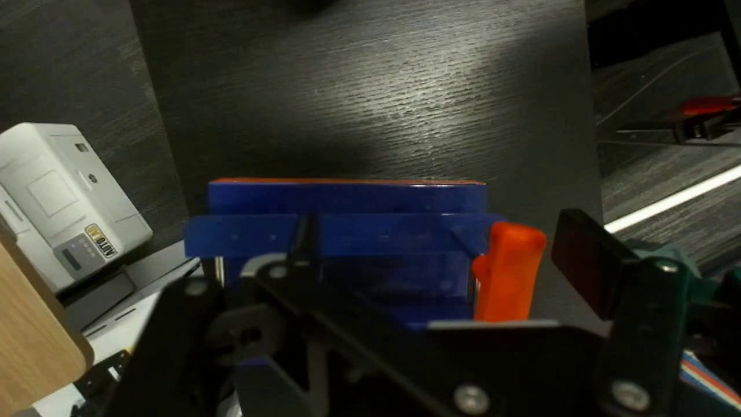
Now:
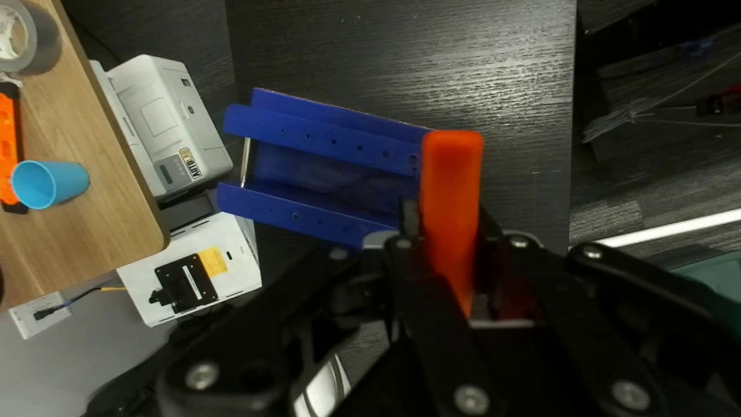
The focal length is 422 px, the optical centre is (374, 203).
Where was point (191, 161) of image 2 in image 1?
[101, 238]
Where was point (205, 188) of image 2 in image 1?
[122, 263]
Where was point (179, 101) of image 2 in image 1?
[76, 170]
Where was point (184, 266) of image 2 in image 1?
[110, 368]
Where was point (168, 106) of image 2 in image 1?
[64, 179]
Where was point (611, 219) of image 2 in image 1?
hidden
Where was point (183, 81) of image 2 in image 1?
[77, 146]
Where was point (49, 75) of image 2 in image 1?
out of view
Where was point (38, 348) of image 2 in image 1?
out of view
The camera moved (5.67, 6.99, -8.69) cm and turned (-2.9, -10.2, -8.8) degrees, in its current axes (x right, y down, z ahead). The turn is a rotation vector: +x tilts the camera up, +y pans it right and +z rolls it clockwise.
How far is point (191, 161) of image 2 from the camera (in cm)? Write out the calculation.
In image 1: (101, 238)
Lens distortion: small
With the camera's turn undone = (101, 238) rotated by (2.9, 10.2, 8.8) degrees = (197, 182)
Disparity in y = 182 − 161 = 21 px
Pixels from centre = 182 − 203 = -21 px
Depth = (focal length × move down − pixels from centre × move ahead) ÷ disparity = (422 × 6.99 − (-21) × (-8.69)) ÷ 21 = (2949.78 − 182.49) ÷ 21 = 2767.29 ÷ 21 = 131.8 cm
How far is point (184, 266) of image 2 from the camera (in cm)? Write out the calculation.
In image 1: (110, 368)
Lens distortion: small
With the camera's turn undone = (110, 368) rotated by (2.9, 10.2, 8.8) degrees = (190, 298)
Disparity in y = 298 − 266 = 32 px
Pixels from centre = 298 − 203 = 95 px
Depth = (focal length × move down − pixels from centre × move ahead) ÷ disparity = (422 × 6.99 − 95 × (-8.69)) ÷ 32 = (2949.78 − (-825.55)) ÷ 32 = 3775.33 ÷ 32 = 118.0 cm
